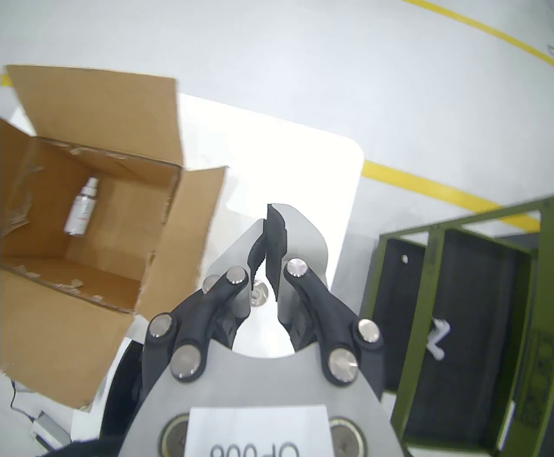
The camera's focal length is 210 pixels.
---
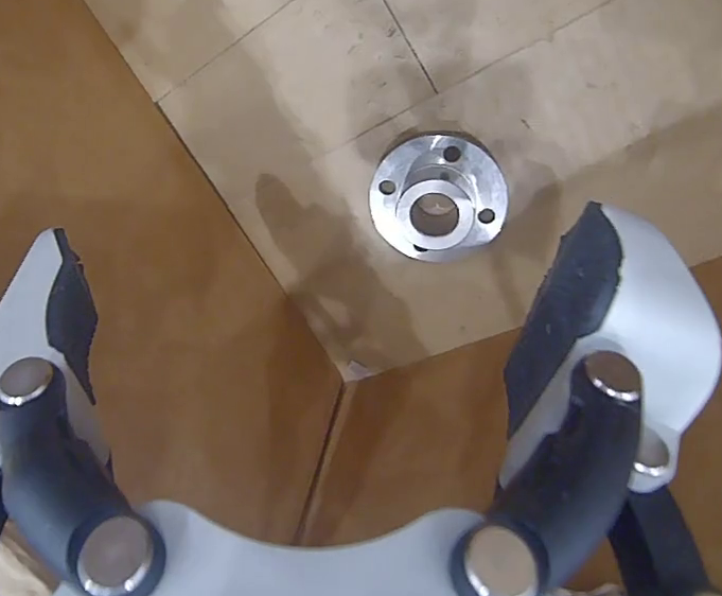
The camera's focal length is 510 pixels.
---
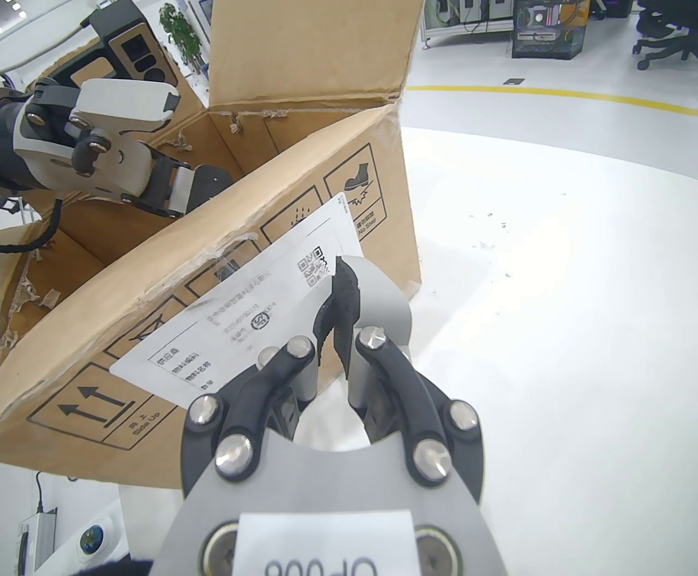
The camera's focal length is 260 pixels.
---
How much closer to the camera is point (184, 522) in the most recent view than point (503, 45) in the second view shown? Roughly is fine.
13cm
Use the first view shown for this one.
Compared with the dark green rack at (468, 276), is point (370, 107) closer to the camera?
no
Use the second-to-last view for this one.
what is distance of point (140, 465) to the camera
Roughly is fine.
16cm
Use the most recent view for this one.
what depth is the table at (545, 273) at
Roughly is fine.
21cm
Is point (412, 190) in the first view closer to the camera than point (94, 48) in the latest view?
no
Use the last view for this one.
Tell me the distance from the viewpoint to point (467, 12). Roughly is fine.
226cm
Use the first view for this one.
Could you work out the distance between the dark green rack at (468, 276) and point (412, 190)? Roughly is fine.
65cm
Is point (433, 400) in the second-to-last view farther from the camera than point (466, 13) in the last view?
no
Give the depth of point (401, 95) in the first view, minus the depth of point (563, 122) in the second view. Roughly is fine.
106cm
